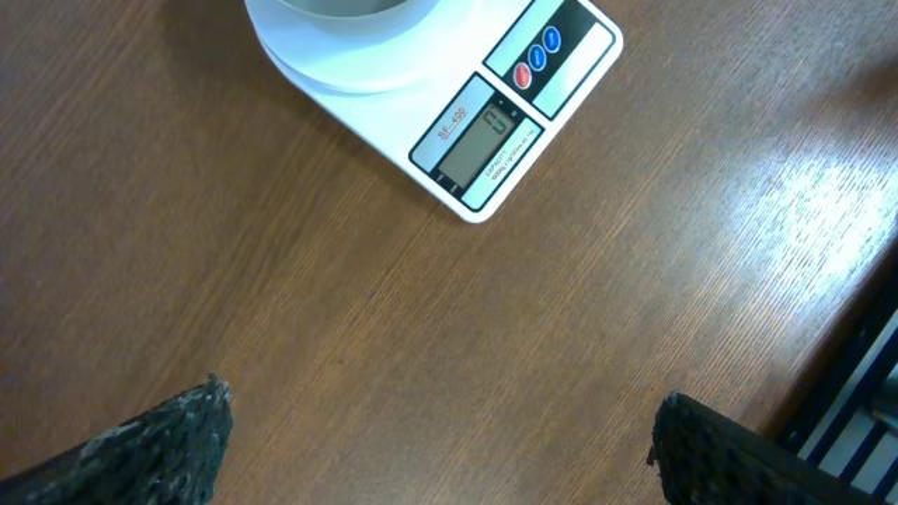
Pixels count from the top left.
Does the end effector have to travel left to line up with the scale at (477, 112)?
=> No.
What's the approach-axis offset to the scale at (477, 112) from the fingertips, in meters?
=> 0.217 metres.
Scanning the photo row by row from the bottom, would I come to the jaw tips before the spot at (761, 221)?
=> Yes.
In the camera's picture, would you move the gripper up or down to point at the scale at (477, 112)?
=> Up.
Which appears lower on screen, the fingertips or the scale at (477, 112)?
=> The fingertips.
